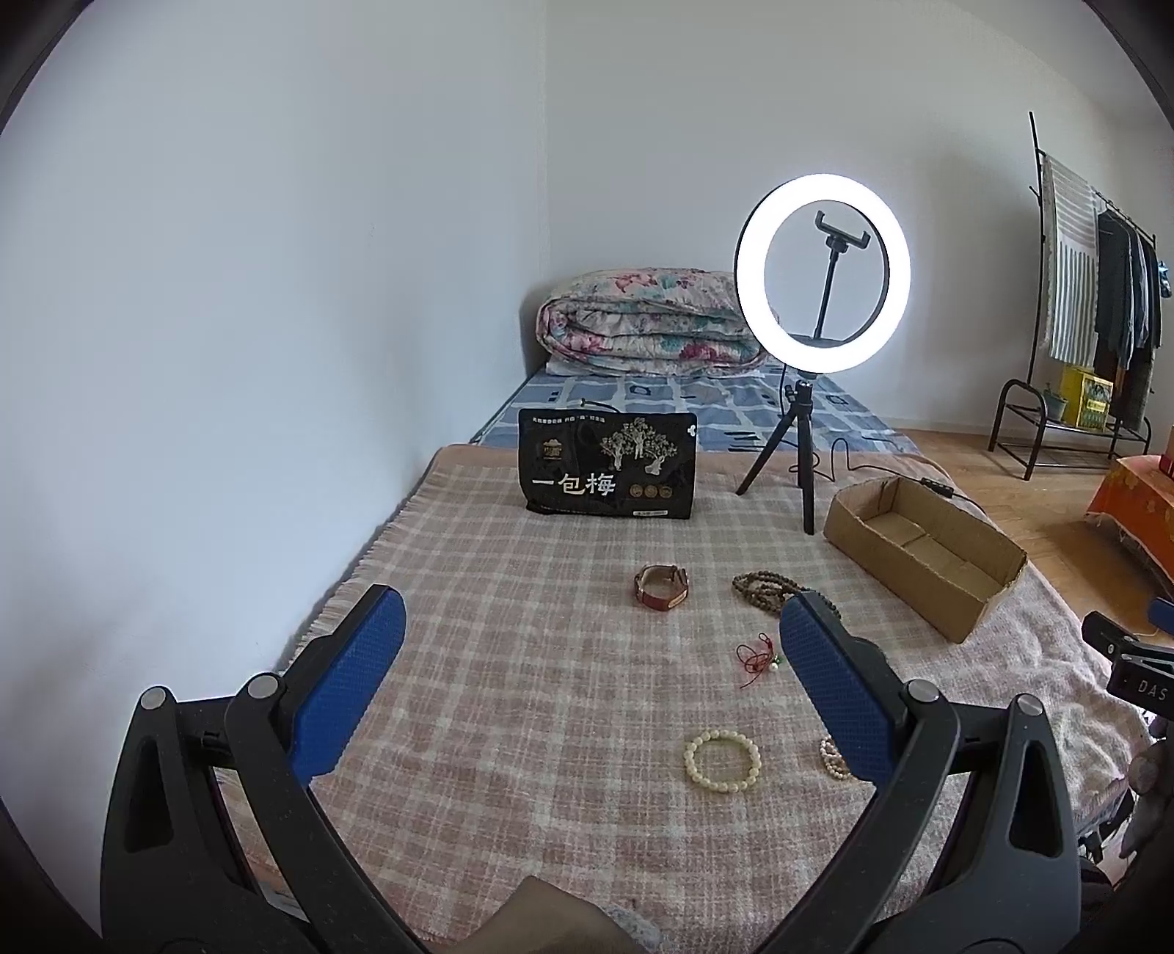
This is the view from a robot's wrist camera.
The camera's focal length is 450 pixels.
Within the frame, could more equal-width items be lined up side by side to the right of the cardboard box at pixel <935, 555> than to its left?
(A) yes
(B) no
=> (B) no
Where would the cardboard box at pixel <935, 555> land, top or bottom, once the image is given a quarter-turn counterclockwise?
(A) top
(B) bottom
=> (A) top
